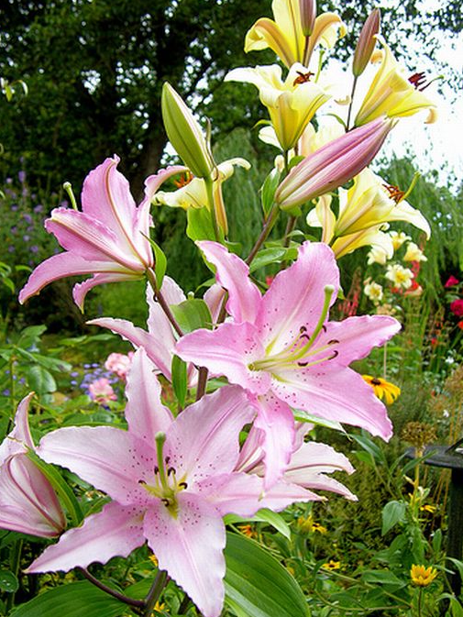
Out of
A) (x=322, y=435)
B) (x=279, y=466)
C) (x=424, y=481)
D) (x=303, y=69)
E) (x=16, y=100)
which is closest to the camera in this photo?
(x=279, y=466)

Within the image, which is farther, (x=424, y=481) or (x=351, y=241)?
(x=424, y=481)

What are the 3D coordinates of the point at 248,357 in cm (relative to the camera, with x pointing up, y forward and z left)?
(-3, 47, -1)

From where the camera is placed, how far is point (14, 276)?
5.01m

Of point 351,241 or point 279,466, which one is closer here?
point 279,466

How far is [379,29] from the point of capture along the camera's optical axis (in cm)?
60

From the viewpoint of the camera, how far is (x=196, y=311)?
0.51m

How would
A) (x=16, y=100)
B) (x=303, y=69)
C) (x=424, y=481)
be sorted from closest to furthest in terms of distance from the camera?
(x=303, y=69) < (x=424, y=481) < (x=16, y=100)

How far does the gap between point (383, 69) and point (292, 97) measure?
0.10 metres

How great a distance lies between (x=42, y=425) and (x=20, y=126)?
701 centimetres

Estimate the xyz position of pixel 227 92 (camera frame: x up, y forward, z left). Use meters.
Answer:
(2.20, 6.85, 0.04)

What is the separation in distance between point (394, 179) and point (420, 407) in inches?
109

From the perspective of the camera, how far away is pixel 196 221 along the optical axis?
0.53 meters

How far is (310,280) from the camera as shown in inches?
18.7

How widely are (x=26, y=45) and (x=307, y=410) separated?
816 cm

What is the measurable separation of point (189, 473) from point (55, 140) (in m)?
7.07

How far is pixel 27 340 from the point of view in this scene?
3.70 ft

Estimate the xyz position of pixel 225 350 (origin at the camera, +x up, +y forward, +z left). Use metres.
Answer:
(-0.03, 0.44, 0.00)

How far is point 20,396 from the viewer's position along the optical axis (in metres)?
1.23

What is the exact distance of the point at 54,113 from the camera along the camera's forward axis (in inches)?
269

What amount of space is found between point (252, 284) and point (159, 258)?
88 mm

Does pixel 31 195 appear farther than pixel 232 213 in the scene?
Yes

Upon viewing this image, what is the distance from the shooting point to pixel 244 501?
0.43 meters
